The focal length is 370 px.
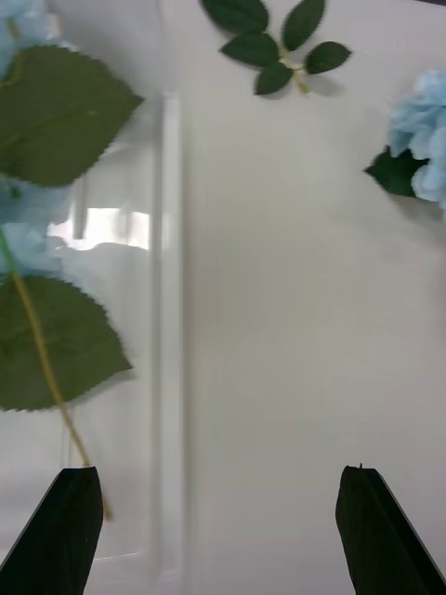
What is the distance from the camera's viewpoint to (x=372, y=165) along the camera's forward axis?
357 mm

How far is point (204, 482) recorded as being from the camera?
0.257m

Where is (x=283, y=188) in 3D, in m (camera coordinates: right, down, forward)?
(0.056, -0.098, 0.327)

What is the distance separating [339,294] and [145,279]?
0.543 feet

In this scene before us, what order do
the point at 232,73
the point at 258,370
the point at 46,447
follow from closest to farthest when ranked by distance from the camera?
the point at 46,447
the point at 258,370
the point at 232,73

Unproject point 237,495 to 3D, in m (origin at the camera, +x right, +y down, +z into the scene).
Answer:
(0.012, 0.142, 0.260)

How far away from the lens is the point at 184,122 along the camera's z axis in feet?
1.046

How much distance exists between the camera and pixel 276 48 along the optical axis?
351mm

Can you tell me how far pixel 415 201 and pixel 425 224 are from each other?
0.083 feet

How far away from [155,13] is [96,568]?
452mm

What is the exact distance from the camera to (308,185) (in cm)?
33.4

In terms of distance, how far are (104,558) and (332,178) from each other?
0.351 m

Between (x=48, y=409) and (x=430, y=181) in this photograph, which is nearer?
(x=48, y=409)

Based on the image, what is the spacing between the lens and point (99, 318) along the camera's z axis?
257mm

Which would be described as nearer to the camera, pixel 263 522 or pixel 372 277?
pixel 263 522

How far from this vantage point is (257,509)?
26.1 cm

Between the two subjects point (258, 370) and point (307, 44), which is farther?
point (307, 44)

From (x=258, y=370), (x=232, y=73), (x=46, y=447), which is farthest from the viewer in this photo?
(x=232, y=73)

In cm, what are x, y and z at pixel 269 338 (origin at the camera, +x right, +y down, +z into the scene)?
(3.9, 3.3, 29.2)

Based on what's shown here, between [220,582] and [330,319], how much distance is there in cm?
20.9

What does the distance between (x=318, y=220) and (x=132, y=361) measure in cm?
20.1

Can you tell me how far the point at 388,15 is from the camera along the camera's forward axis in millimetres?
413

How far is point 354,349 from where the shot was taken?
30.8 centimetres
